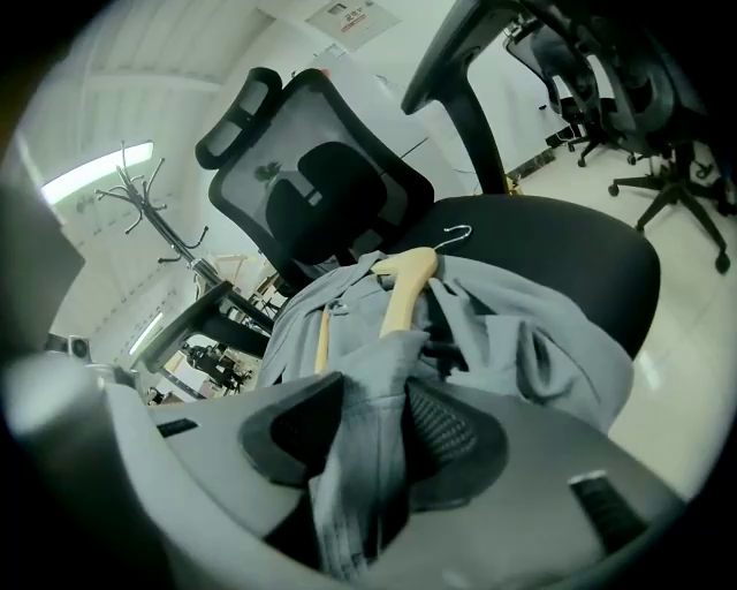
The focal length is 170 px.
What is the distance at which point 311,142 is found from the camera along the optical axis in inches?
13.60

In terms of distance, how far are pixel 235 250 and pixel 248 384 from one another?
8.557ft

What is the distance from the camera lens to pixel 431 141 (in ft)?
2.484

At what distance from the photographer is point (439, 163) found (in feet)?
2.704

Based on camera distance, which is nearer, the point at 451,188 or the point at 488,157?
the point at 488,157

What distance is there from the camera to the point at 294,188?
1.281 ft

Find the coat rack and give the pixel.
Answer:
(138,197)

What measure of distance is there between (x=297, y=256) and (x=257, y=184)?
0.806 ft

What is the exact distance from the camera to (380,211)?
1.363 feet

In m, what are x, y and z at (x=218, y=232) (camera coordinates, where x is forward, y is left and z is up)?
(1.836, 2.063, 0.826)

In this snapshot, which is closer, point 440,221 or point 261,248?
point 440,221

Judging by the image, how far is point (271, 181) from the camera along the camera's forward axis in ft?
1.275

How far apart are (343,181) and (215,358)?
12.136ft

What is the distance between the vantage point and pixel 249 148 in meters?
0.363

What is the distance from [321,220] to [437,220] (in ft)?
0.921

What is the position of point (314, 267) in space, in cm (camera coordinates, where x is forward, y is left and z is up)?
(47.0, 15.5, 7.0)

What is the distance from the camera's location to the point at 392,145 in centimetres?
78.9

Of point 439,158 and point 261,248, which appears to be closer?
point 261,248
